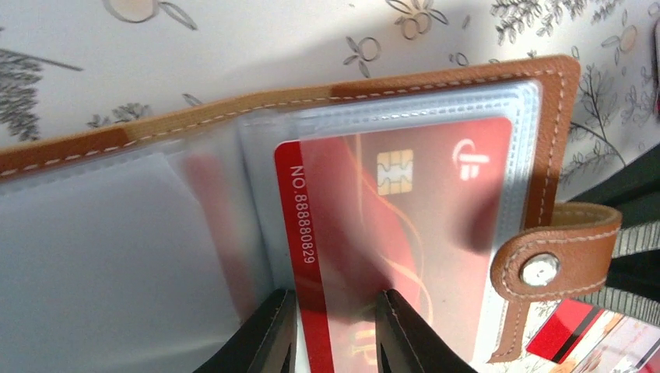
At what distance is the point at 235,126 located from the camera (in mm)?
71

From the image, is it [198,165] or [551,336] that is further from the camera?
[551,336]

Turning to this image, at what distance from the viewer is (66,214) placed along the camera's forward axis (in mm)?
67

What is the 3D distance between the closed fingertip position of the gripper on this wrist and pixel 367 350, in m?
0.022

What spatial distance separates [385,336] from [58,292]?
74mm

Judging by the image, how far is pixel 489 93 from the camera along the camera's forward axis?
2.84 inches

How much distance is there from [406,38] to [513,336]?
10.0 cm

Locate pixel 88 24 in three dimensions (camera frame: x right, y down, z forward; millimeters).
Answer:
(-44, -29, 61)

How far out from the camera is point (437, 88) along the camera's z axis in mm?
72

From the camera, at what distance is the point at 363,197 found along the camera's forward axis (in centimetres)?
7.9

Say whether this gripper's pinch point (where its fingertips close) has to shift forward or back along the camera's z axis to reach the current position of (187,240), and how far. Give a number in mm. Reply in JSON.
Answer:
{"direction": "back", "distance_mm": 19}

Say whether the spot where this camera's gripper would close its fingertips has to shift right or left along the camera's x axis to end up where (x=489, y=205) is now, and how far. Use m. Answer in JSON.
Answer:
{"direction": "right", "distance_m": 0.038}

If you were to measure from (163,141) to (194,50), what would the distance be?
0.78 inches

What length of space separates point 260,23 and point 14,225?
6.3 cm

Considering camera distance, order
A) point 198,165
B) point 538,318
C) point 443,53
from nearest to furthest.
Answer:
point 198,165 → point 443,53 → point 538,318

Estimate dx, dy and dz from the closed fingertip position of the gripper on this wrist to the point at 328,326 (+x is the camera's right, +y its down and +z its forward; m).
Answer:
(-0.003, 0.006, 0.002)

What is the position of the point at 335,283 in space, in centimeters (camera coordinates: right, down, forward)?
(0.1, 2.6, 8.9)

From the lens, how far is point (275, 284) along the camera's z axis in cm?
9.0

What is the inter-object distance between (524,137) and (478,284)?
4.4cm

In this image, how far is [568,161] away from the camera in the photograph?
0.443 feet

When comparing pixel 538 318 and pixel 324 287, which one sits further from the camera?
pixel 538 318

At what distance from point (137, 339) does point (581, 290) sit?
114 millimetres

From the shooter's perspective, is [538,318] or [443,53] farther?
[538,318]

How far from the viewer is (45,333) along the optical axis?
74 mm

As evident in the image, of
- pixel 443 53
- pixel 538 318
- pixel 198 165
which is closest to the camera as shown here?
pixel 198 165

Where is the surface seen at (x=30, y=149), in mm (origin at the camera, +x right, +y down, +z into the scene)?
(-57, -7, 63)

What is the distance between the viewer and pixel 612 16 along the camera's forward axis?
11.5 cm
